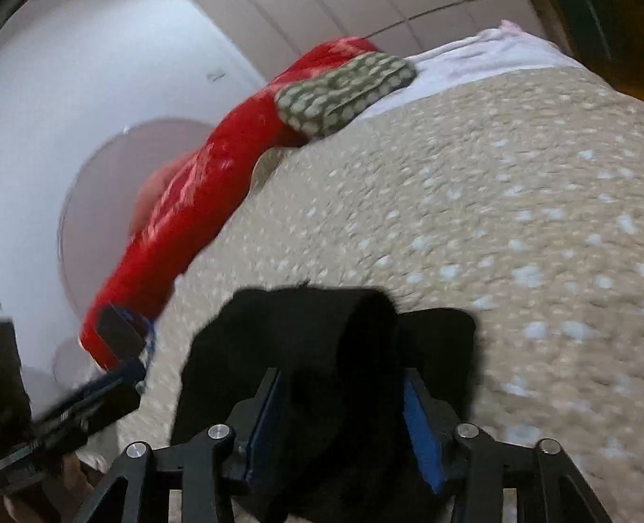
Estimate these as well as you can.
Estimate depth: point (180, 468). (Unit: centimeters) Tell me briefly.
5.6 cm from the camera.

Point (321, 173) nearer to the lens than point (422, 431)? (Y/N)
N.

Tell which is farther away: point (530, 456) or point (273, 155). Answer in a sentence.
Point (273, 155) is deeper.

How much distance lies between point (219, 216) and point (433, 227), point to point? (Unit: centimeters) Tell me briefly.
Approximately 55.4 cm.

